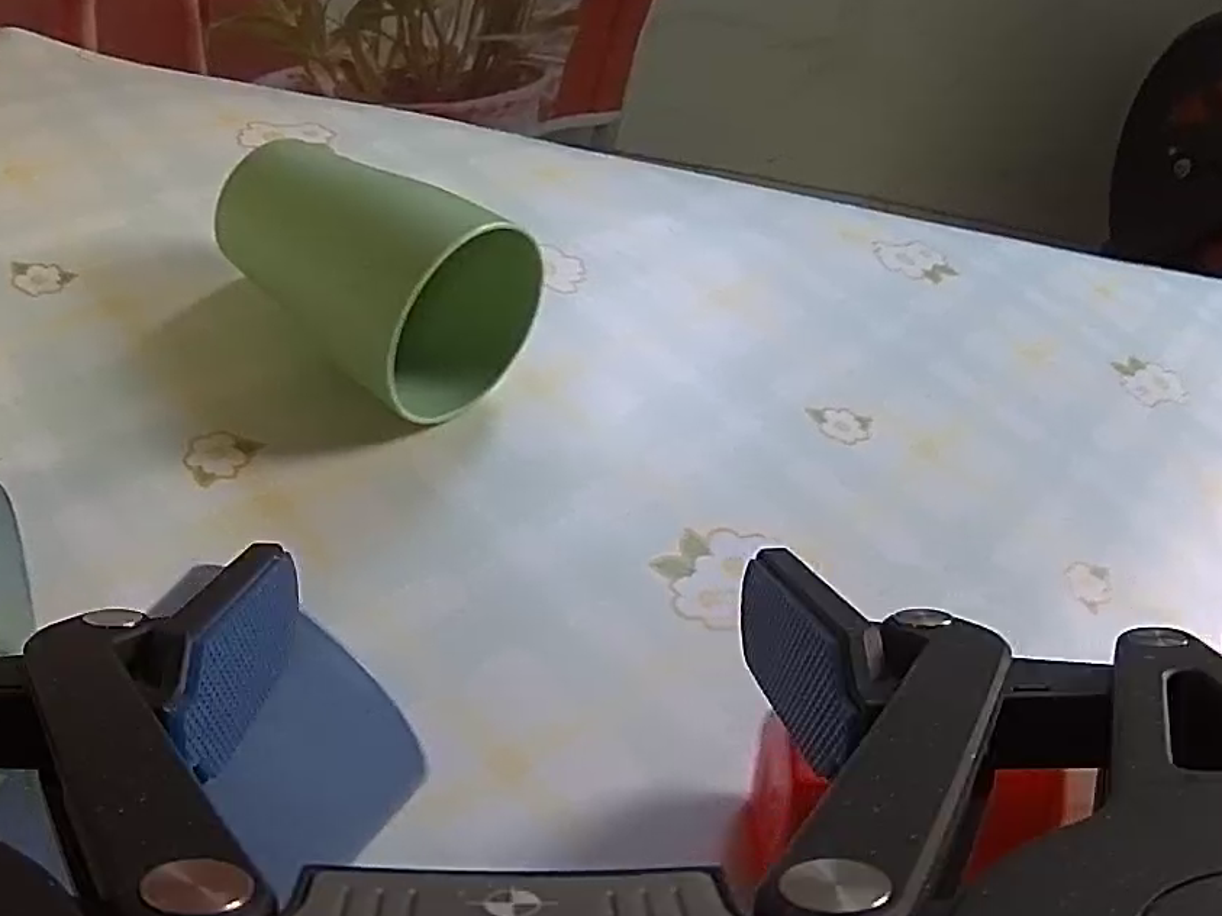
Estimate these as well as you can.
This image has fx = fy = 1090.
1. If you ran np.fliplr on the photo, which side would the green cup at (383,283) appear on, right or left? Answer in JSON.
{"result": "right"}
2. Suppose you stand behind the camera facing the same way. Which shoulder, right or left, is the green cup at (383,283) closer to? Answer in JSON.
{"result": "left"}
